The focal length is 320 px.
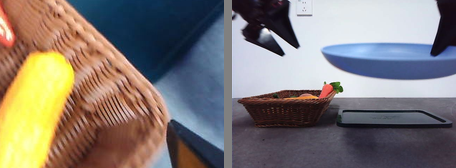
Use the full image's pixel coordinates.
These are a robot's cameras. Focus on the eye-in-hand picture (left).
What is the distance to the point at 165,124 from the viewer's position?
9.70 inches

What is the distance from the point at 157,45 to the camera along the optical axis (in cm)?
33.3

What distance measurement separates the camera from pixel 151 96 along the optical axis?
0.249 metres

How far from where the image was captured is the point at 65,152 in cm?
27.7

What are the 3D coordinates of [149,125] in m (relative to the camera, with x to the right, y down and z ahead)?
(0.027, 0.030, 0.248)

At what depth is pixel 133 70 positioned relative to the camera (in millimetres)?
257

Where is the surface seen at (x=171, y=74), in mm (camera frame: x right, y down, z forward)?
(59, -10, 331)

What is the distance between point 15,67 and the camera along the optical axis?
0.286 meters

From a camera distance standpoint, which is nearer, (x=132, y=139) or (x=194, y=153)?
(x=194, y=153)

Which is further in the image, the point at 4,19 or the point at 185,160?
the point at 4,19

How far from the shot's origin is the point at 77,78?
0.917 feet

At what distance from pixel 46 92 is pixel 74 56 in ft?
0.152

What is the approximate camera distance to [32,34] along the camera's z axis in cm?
28.5

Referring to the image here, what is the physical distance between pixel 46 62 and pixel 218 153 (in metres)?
0.169

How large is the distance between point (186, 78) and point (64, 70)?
0.456 ft

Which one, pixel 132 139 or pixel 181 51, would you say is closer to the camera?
pixel 132 139

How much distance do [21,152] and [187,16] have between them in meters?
0.224
